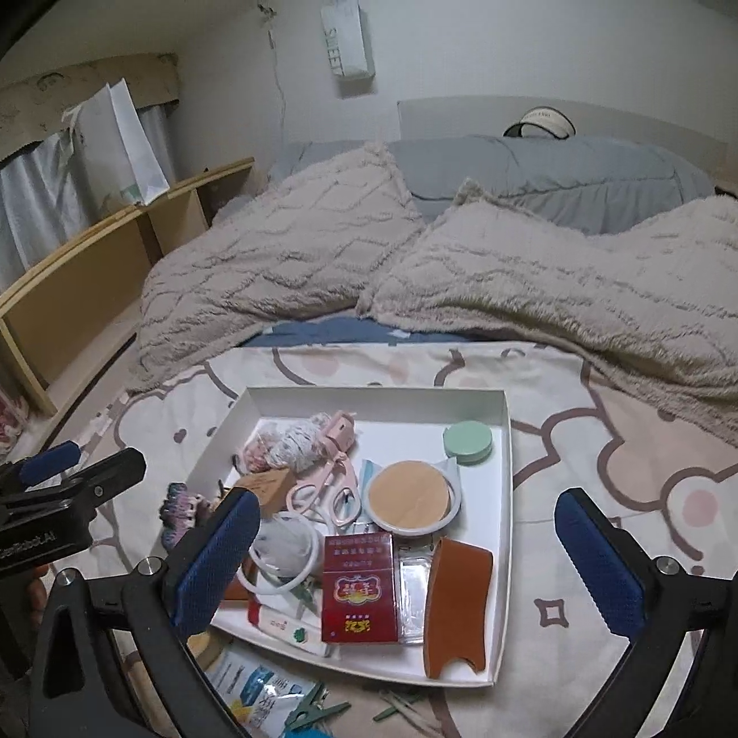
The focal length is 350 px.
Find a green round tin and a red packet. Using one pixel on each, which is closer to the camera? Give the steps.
Green round tin: at (467, 443), depth ~ 33.8 cm
Red packet: at (358, 596), depth ~ 21.5 cm
Depths: 21.5 < 33.8
Closer: red packet
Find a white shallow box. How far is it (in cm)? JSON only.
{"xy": [506, 455], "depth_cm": 30.1}
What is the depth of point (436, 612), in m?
0.21
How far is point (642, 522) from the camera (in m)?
0.25
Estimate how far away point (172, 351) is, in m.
0.51
